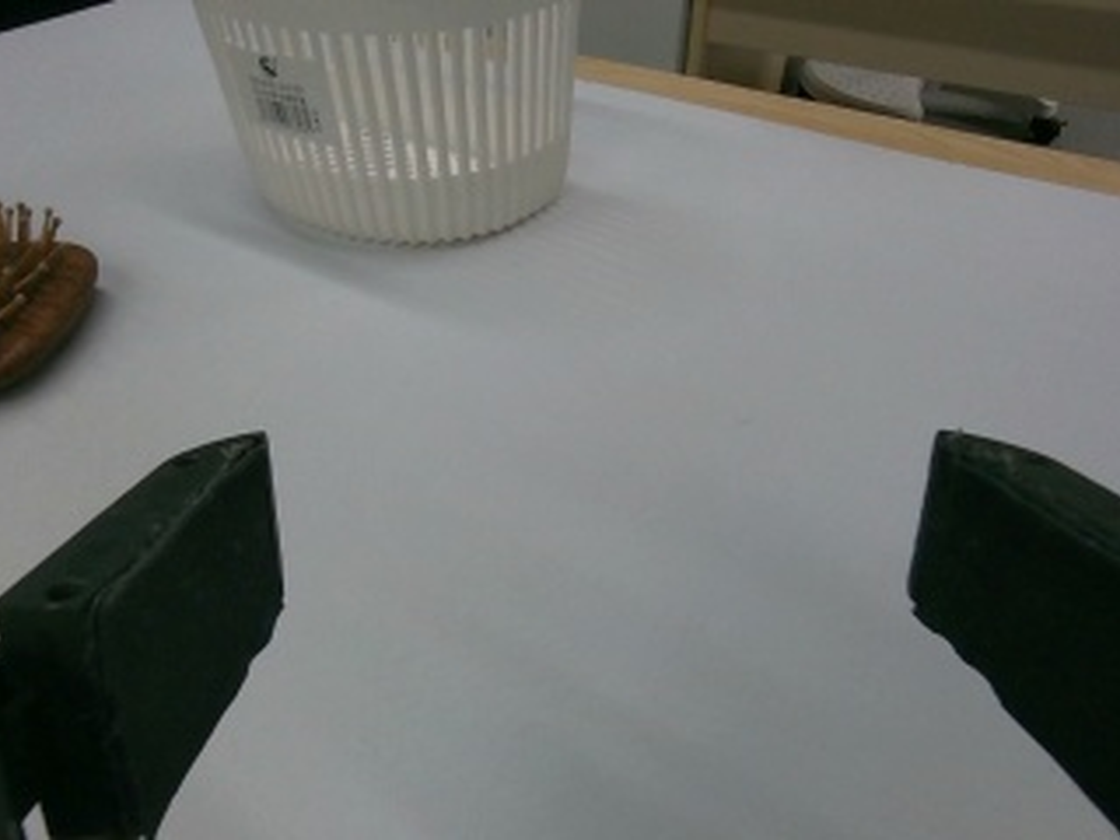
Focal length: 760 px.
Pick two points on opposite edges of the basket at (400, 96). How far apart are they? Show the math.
Real size ≈ 13.3 cm
Edges: (236, 122), (568, 122)
Apparent size = 568 − 236 = 332 px
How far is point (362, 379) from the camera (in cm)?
25.0
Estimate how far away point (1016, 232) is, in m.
0.310
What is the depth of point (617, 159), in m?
0.367
